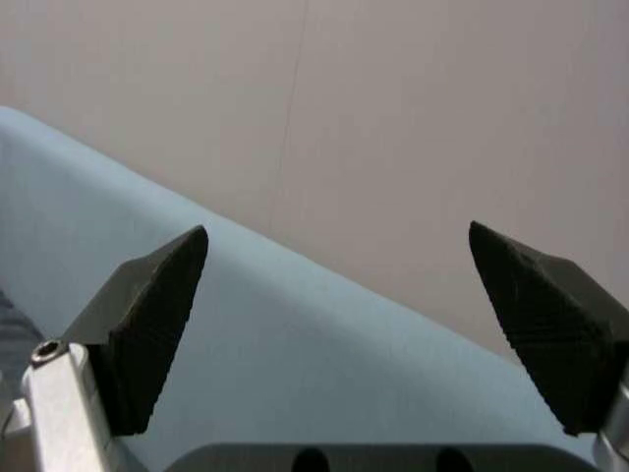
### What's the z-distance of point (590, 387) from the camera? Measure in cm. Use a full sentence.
The depth of point (590, 387) is 7.3 centimeters.

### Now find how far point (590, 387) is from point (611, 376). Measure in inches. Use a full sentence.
The distance of point (611, 376) from point (590, 387) is about 0.2 inches.

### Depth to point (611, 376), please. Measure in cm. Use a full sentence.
Point (611, 376) lies at roughly 7.1 centimeters from the camera.

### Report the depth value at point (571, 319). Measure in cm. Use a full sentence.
Relative to the camera, point (571, 319) sits at a depth of 7.8 centimeters.

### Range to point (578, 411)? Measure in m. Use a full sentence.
The range from the camera to point (578, 411) is 0.077 meters.

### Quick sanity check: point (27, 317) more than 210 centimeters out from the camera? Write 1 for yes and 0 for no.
0

